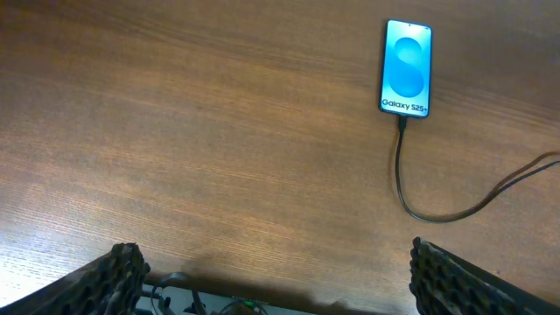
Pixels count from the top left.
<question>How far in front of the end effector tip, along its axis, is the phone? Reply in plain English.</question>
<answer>0.382 meters ahead.</answer>
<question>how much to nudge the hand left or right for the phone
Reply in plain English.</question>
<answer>Around 0.193 meters to the right.</answer>
